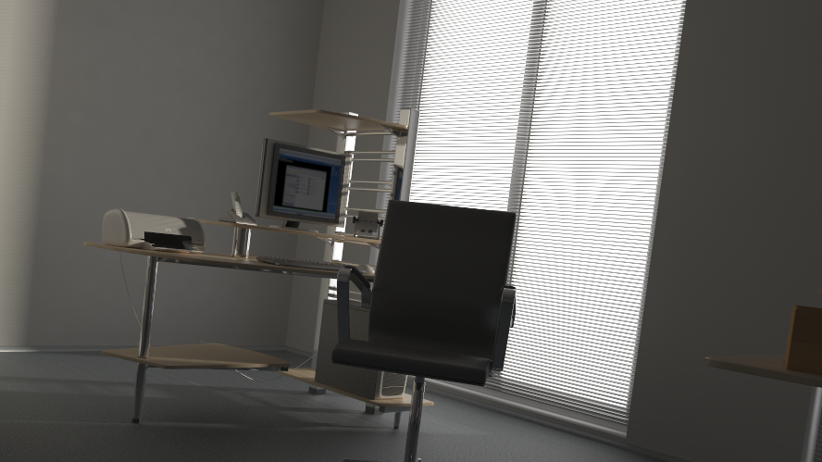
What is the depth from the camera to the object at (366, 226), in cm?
417.4
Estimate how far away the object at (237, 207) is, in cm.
388.1
